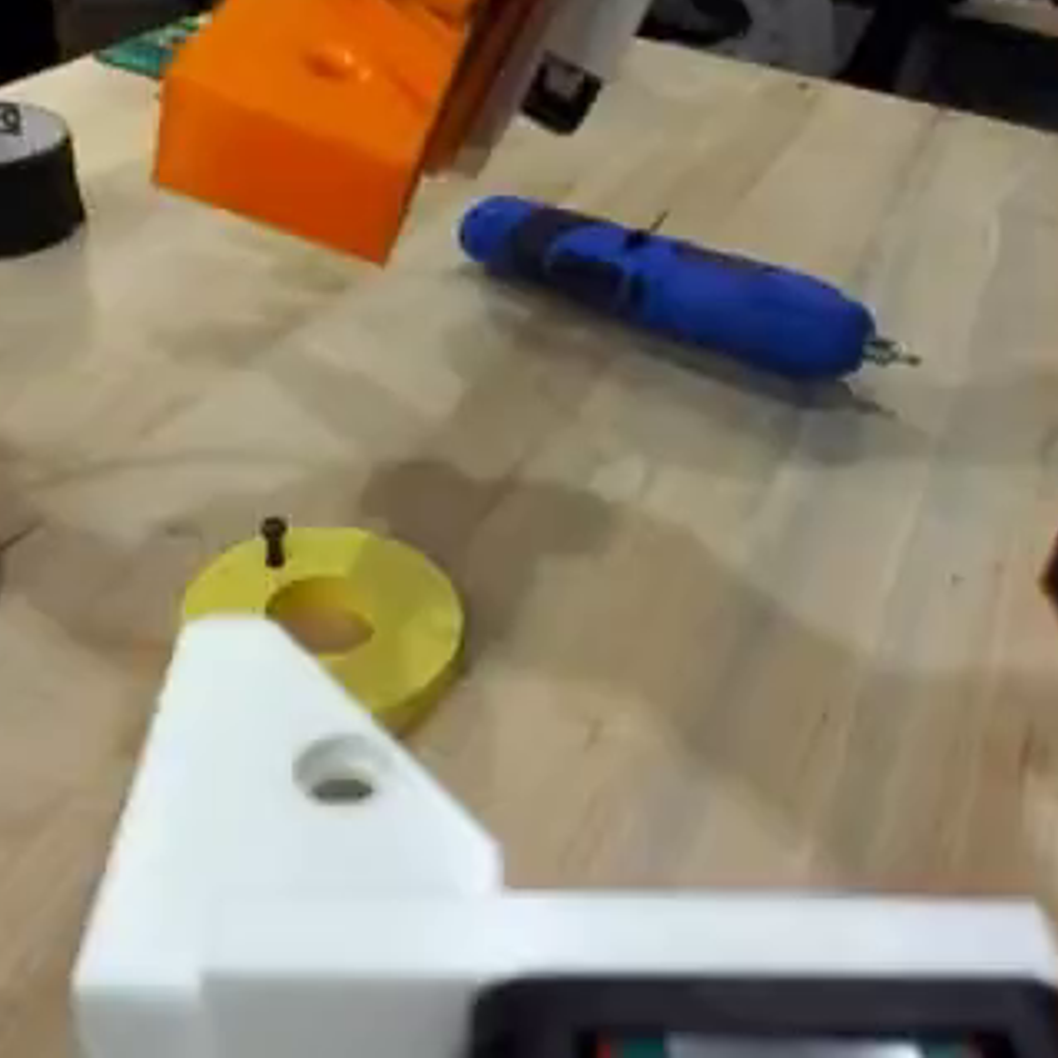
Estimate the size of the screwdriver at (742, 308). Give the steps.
Actual span ≈ 22.9 cm
Edges: (467, 217), (907, 363)
Span in the image = √((907 − 467)² + (363 − 217)²) = 464 px
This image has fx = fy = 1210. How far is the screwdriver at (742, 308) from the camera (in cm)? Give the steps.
Distance from the camera = focal length × actual span / span in the image = 1210 × 22.9 / 464 = 59.7 cm
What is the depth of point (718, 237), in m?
0.688
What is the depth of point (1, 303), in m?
0.561
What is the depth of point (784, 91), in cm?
91.8
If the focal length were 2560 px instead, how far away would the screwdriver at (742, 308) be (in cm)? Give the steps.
Distance from the camera = focal length × actual span / span in the image = 2560 × 22.9 / 464 = 126.3 cm
